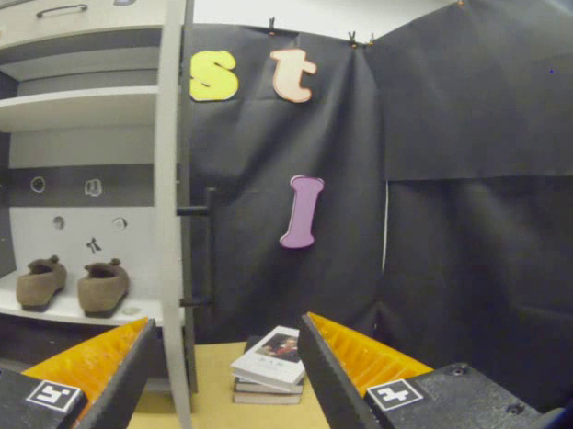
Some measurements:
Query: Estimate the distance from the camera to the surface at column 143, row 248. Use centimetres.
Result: 69.6
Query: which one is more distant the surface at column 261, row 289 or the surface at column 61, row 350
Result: surface at column 261, row 289
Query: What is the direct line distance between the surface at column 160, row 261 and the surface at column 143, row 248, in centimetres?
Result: 55.9
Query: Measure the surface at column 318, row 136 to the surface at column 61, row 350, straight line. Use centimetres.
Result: 115.5
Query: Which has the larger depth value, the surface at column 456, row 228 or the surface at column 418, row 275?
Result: surface at column 418, row 275
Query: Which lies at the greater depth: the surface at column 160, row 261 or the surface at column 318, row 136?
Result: surface at column 318, row 136
